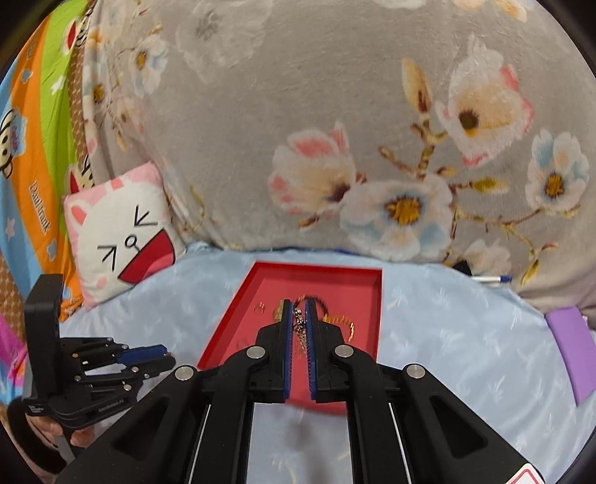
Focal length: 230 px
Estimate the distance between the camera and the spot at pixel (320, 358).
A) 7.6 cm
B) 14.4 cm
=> A
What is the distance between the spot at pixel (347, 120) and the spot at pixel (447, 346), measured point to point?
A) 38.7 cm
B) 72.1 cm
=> A
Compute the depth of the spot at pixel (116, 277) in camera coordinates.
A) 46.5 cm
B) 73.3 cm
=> A
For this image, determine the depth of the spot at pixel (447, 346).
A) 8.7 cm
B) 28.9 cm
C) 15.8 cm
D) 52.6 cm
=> B
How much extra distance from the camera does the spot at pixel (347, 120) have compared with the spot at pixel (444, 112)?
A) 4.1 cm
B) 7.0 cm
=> B
